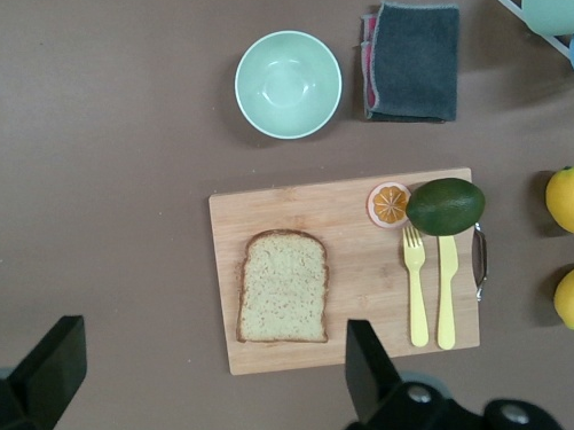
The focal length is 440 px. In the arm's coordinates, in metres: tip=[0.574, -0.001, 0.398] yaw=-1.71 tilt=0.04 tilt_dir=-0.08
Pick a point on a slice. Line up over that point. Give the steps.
Slice: pixel (283, 287)
Going straight down, the gripper lands at: (238, 192)
Offset right in the image ≈ 0.055 m
Offset up in the image ≈ -0.121 m
Image right, in the arm's axes = (cos(yaw), sin(yaw)) = (cos(-1.71), sin(-1.71)) = (-0.139, -0.990)
Image up, in the arm's axes = (-sin(yaw), cos(yaw)) = (0.990, -0.139)
Move = offset right × image right + offset up × image up = 0.055 × (-0.139, -0.990) + (-0.121) × (0.990, -0.139) = (-0.127, -0.038) m
Target = tip + move = (0.574, -0.001) + (-0.127, -0.038) = (0.447, -0.039) m
Distance to move = √((-0.127)² + (-0.038)²) = 0.133 m
Lined up before the move (within 0.02 m)? 0.133 ≥ 0.02, so no
